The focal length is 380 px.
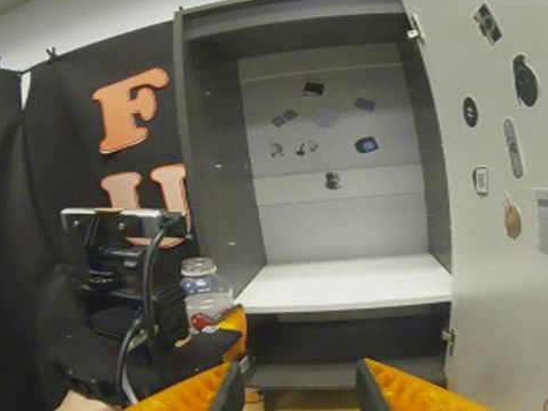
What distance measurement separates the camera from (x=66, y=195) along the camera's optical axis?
3.622 ft

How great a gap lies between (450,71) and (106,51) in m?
1.196

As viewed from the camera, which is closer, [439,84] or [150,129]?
[439,84]

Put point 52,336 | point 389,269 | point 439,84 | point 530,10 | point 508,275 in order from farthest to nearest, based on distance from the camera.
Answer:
1. point 52,336
2. point 389,269
3. point 439,84
4. point 508,275
5. point 530,10

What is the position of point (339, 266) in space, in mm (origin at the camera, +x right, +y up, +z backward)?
(149, -158, -820)

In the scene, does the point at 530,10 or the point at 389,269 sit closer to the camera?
the point at 530,10

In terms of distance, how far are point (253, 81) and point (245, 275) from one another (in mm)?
540

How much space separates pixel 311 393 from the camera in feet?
2.401

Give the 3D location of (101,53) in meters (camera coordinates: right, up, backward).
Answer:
(-0.625, 0.628, -1.120)

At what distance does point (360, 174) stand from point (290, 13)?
1.532 feet

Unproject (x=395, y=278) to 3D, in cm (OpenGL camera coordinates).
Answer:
(23.8, -16.0, -67.9)

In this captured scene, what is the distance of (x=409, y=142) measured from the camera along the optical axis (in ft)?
2.743

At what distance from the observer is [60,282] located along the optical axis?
1.040 metres

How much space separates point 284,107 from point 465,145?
570mm

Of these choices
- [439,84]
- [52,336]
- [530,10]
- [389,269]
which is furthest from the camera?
[52,336]

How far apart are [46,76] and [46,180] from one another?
1.415 ft

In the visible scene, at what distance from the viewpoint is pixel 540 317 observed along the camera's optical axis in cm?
23.1

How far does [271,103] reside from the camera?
888 mm

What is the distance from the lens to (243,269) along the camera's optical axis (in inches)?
30.57

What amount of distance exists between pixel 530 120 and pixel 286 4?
0.506 meters

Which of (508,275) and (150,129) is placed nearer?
(508,275)

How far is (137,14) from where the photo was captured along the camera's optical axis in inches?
45.82

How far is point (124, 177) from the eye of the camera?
1.184 meters
